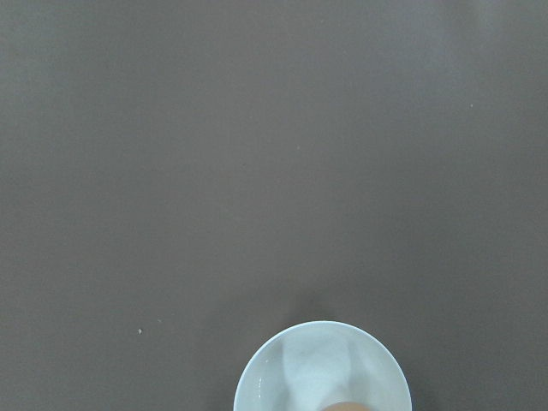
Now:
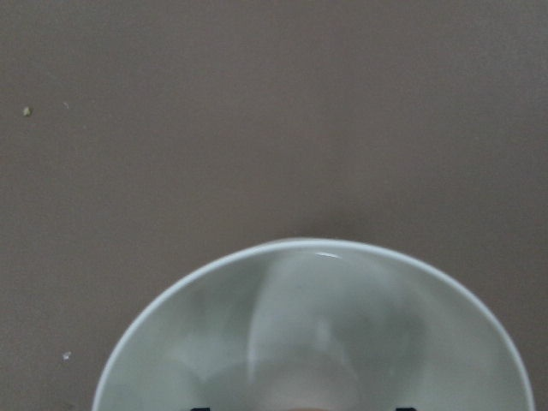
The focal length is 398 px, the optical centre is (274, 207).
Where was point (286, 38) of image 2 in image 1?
[258, 248]
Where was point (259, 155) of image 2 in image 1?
[264, 311]
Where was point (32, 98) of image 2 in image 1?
[142, 323]
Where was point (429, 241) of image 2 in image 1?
[362, 324]
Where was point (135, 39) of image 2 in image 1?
[183, 275]
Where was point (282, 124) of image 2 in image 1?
[271, 292]
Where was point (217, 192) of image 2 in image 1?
[250, 338]
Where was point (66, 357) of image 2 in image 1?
out of view
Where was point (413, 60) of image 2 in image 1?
[323, 237]
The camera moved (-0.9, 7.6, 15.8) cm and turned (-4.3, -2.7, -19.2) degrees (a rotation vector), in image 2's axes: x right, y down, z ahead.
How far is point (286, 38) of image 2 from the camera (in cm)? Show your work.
Same point in image 1: (258, 248)
Lens distortion: small
Without the rotation = (258, 248) rotated by (4.3, 2.7, 19.2) degrees = (269, 214)
Parallax in y = 214 - 38 = 176 px
Pixels from centre = 214 - 207 = 7 px
Depth = (focal length * move down - pixels from centre * move ahead) / parallax = (398 * 7.6 - 7 * 15.8) / 176 = (3024.8 - 110.6) / 176 = 2914.2 / 176 = 16.6 cm
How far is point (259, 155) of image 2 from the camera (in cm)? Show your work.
Same point in image 1: (264, 311)
Lens distortion: small
Without the rotation = (264, 311) rotated by (4.3, 2.7, 19.2) degrees = (254, 274)
Parallax in y = 274 - 155 = 119 px
Pixels from centre = 274 - 207 = 67 px
Depth = (focal length * move down - pixels from centre * move ahead) / parallax = (398 * 7.6 - 67 * 15.8) / 119 = (3024.8 - 1058.6) / 119 = 1966.2 / 119 = 16.5 cm
